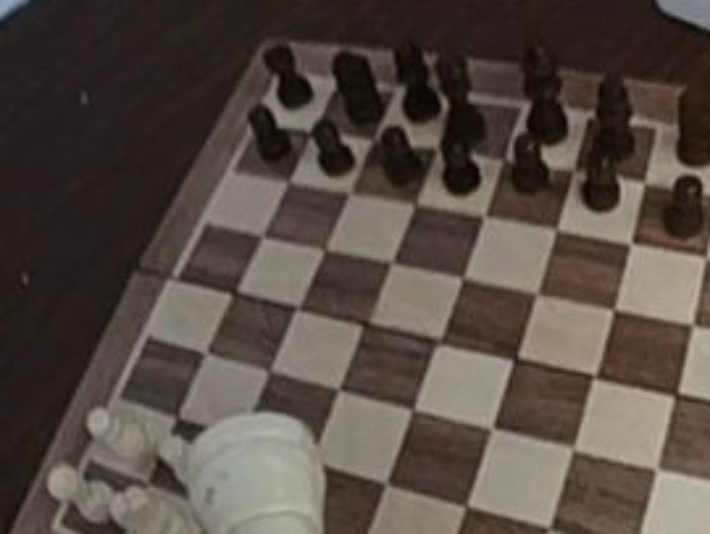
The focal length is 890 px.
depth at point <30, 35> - 55.8cm
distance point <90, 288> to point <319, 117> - 14.2cm
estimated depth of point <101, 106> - 49.9cm
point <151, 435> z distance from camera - 34.9cm
